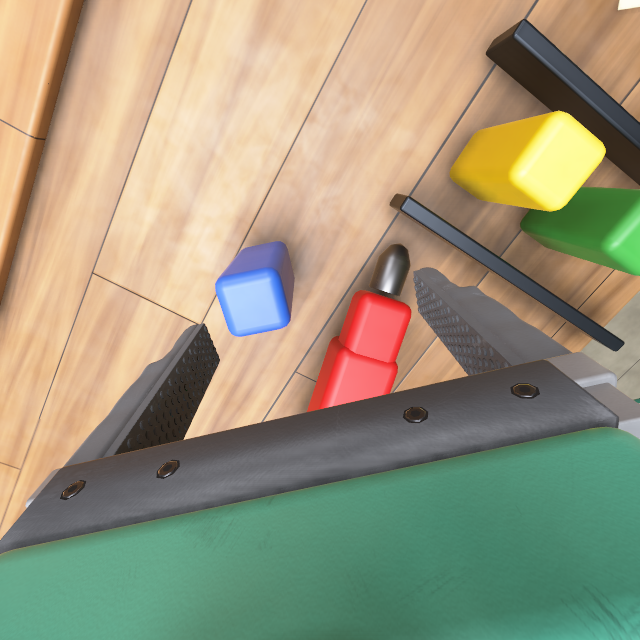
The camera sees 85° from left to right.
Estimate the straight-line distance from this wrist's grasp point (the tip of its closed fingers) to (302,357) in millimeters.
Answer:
263

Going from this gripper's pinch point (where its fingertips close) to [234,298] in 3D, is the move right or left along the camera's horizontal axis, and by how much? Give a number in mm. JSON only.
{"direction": "left", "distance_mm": 63}

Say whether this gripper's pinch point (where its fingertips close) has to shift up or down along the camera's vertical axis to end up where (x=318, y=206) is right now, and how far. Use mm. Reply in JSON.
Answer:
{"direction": "up", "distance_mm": 120}

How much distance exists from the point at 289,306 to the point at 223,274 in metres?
0.059

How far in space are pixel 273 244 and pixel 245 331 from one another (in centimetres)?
11.5

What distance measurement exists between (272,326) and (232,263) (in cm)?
7.4

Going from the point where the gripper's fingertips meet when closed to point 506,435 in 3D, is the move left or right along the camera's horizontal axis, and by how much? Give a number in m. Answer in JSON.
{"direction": "right", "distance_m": 0.035}

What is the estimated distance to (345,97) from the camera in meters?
0.335

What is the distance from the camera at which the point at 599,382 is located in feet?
0.254

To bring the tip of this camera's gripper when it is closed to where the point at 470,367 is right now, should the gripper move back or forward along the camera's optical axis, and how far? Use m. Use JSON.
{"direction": "back", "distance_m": 0.062}

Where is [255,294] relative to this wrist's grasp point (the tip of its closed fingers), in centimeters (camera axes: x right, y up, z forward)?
(-4.6, 1.9, 8.7)

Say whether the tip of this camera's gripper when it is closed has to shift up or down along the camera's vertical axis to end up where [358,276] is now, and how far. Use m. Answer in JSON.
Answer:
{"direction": "up", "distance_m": 0.049}

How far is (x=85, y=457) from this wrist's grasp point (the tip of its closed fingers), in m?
0.114

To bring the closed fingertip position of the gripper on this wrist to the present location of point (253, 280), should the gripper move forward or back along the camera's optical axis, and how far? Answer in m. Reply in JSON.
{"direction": "forward", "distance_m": 0.083}

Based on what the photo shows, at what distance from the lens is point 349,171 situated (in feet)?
1.183

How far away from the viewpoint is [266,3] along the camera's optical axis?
0.305 meters

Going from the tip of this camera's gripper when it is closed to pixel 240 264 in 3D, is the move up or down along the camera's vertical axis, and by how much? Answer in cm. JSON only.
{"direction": "up", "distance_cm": 4.7}

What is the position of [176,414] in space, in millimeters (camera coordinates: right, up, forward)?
(-56, -37, 136)

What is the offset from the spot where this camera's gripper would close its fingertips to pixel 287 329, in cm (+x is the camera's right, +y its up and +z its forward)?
(-3.6, -1.3, 24.2)

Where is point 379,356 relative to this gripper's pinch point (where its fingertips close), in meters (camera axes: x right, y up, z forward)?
(0.066, -0.039, 0.178)
